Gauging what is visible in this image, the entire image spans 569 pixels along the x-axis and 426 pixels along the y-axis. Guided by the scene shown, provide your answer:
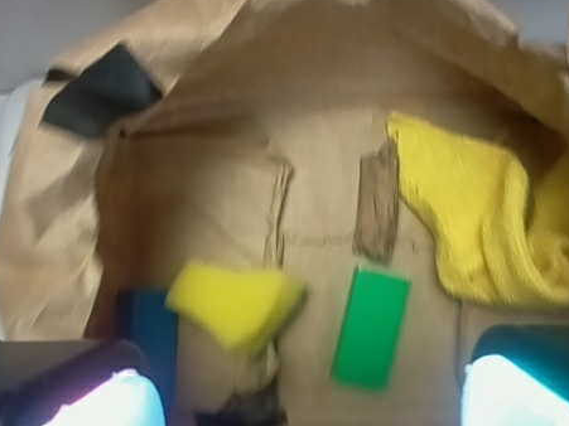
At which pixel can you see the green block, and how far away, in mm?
(370, 327), 219 mm

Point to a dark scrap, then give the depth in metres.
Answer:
(239,411), 0.216 metres

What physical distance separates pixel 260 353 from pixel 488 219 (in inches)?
5.19

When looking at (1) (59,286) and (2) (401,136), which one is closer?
(1) (59,286)

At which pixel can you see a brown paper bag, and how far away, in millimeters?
(47, 227), 139 millimeters

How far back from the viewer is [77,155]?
135mm

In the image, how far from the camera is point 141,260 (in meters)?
0.239

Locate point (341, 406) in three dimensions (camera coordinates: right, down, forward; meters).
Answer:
(0.031, 0.106, 0.223)

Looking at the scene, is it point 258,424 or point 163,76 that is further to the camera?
point 258,424

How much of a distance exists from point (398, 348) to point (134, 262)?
0.512 ft

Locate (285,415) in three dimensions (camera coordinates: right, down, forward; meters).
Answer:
(0.001, 0.110, 0.223)

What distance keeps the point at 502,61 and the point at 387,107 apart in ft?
0.256

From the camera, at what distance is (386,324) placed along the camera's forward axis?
0.716ft

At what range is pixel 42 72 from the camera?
0.253 meters

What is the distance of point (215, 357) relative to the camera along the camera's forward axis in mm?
222

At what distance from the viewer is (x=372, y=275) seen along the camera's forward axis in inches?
8.70

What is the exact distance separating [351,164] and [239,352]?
11.9cm

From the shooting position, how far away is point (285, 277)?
0.200 meters

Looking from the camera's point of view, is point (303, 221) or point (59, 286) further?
point (303, 221)

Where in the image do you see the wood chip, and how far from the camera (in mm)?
(377, 201), 221 mm

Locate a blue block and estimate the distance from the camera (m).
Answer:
[148,328], 0.208 m

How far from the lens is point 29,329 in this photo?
0.129 meters

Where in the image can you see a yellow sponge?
(234, 300)
